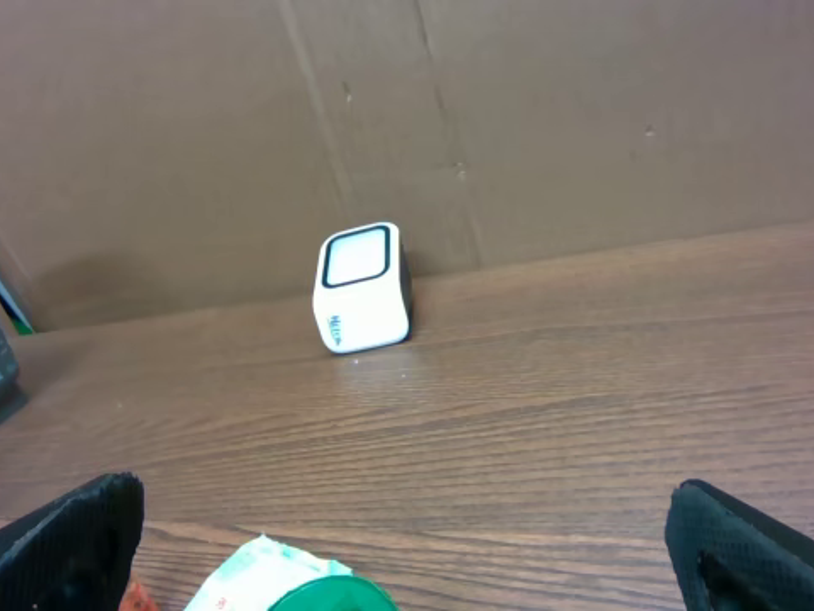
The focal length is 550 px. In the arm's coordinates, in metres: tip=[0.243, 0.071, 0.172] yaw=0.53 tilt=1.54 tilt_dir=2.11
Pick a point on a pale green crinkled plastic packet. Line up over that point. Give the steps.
Pale green crinkled plastic packet: at (267, 569)
Spot straight below the gripper: below the image
Offset right in the image ≈ -0.121 m
Offset up in the image ≈ 0.125 m
Image right, in the arm's axes = (cos(yaw), sin(yaw)) = (cos(0.53), sin(0.53)) = (0.863, 0.506)
Image up, in the arm's axes = (-sin(yaw), cos(yaw)) = (-0.506, 0.863)
Move = offset right × image right + offset up × image up = -0.121 × (0.863, 0.506) + 0.125 × (-0.506, 0.863) = (-0.168, 0.047) m
Target = tip + move = (0.243, 0.071) + (-0.168, 0.047) = (0.075, 0.118) m
Distance to move = √((-0.168)² + 0.047²) = 0.174 m
Already lined up (within 0.02 m)? 0.174 ≥ 0.02, so no
